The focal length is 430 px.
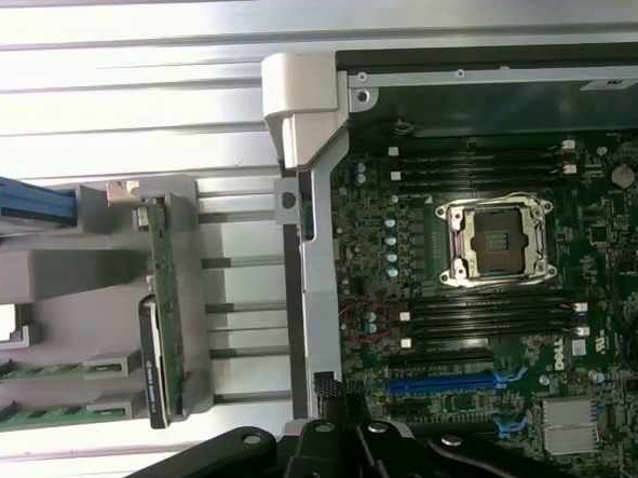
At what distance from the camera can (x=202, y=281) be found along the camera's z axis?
1.227 ft

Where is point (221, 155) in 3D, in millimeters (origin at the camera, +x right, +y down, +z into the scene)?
(-86, -74, 377)

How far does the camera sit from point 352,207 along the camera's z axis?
0.360m

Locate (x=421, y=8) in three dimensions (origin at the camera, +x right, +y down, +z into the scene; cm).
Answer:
(9.3, -21.0, 38.3)

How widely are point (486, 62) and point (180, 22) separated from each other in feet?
0.942

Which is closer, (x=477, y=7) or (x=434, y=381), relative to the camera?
(x=434, y=381)

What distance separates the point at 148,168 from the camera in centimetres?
37.5

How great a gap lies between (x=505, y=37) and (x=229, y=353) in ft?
1.245

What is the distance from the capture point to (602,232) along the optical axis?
365 mm

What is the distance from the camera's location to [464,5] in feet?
1.260

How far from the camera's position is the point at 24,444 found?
36.6 centimetres

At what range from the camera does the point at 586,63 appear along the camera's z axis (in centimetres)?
21.4

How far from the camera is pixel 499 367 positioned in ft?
1.183

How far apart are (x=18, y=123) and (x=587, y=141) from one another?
0.502 metres

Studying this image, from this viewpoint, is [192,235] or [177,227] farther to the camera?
[192,235]

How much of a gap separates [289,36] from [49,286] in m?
0.283

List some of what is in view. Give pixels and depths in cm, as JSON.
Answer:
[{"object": "grey parts rack", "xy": [40, 282], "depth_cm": 23.3}, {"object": "thin green board", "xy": [161, 287], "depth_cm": 30.2}, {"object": "motherboard", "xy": [377, 257], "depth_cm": 35.9}, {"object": "ram", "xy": [51, 369], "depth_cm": 34.9}, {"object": "slatted metal table", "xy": [137, 82], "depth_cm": 37.8}, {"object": "open CPU socket", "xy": [499, 239], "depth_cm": 36.0}]
